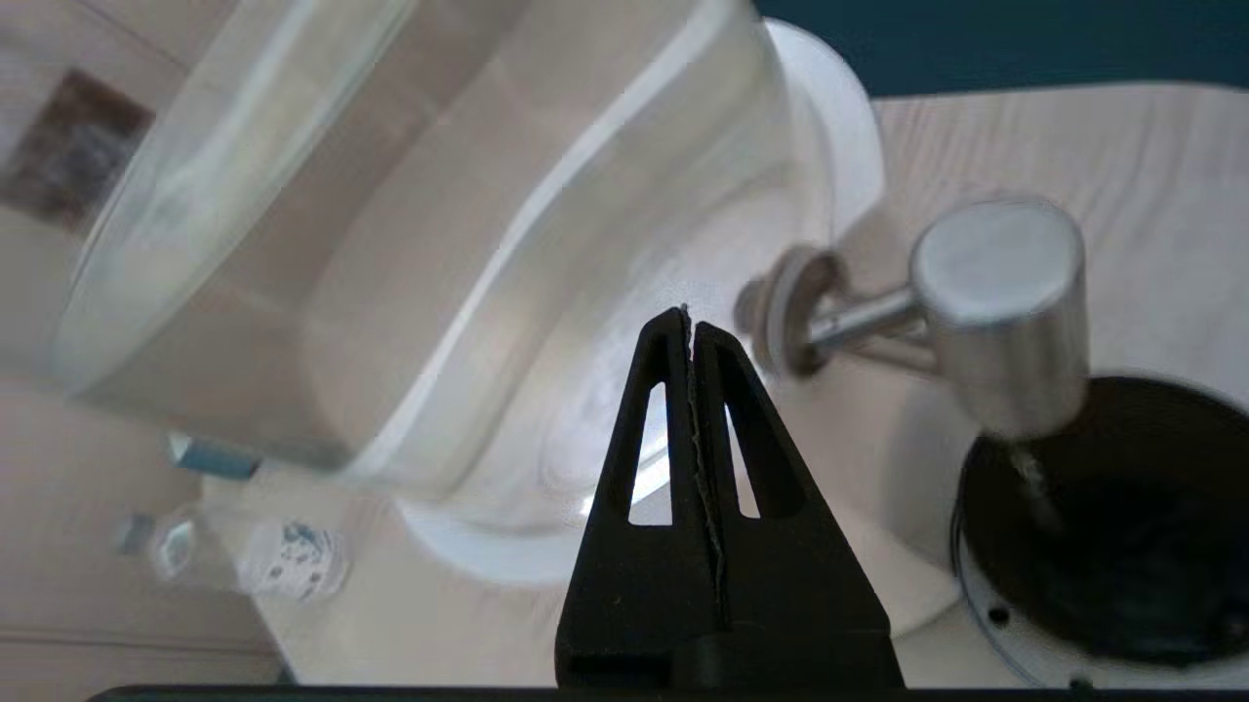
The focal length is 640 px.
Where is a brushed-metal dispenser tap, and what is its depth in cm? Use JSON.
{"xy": [982, 325], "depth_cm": 10.0}
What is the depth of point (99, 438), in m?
0.947
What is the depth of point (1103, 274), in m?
0.343
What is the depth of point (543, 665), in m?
0.455
